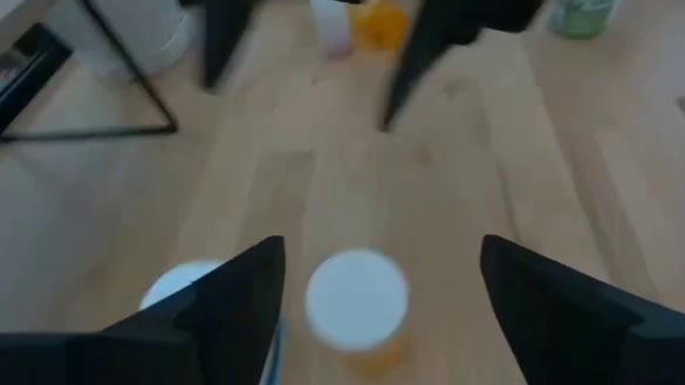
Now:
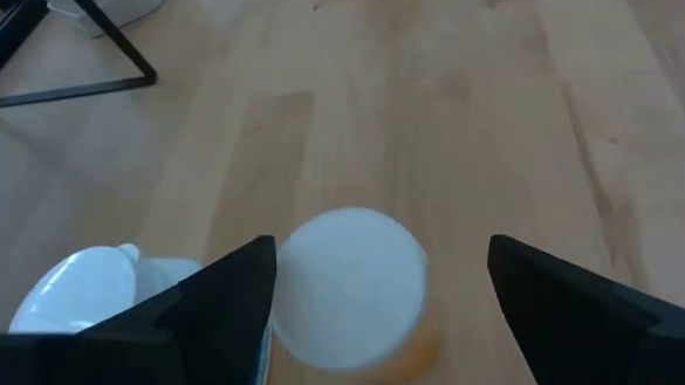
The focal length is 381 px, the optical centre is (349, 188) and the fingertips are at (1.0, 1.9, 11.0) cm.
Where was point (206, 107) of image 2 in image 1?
[223, 157]
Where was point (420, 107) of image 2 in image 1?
[397, 170]
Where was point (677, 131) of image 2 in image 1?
[569, 201]
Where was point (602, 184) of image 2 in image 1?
[521, 237]
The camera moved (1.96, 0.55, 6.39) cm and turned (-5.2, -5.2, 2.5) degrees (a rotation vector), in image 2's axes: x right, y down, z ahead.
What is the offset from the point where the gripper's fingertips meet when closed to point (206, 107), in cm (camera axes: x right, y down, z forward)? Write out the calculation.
Same point in image 1: (223, 157)
Lens distortion: small
With the camera's turn undone = (223, 157) rotated by (5.2, 5.2, -2.5) degrees = (257, 128)
Shift in x = 257 - 206 = 51 px
Pixels from centre = 257 - 349 = -92 px
Depth = (focal length * move right - pixels from centre * move ahead) / shift = (381 * 1.96 - (-92) * 6.39) / 51 = (746.76 - (-587.88)) / 51 = 1334.64 / 51 = 26.2 cm
Right of the camera ~ -10.0 cm
Down from the camera ~ -5.7 cm
Offset = (right, down, depth) - fingertips = (-10.0, -5.7, 26.2) - (1.0, 1.9, 11.0) = (-11.0, -7.6, 15.2) cm
Would closing now pinch that exact spot? no
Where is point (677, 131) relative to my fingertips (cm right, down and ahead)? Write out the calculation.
Same point in image 1: (569, 201)
Lens distortion: small
With the camera's turn undone = (569, 201) rotated by (5.2, 5.2, -2.5) degrees = (618, 155)
Shift in x = 618 - 677 = -59 px
Pixels from centre = 618 - 349 = 269 px
Depth = (focal length * move right - pixels from centre * move ahead) / shift = (381 * 1.96 - 269 * 6.39) / (-59) = (746.76 - 1718.91) / (-59) = -972.15 / (-59) = 16.5 cm
Right of the camera ~ 14.4 cm
Down from the camera ~ -2.5 cm
Offset = (right, down, depth) - fingertips = (14.4, -2.5, 16.5) - (1.0, 1.9, 11.0) = (13.4, -4.4, 5.5) cm
Would closing now pinch that exact spot? no
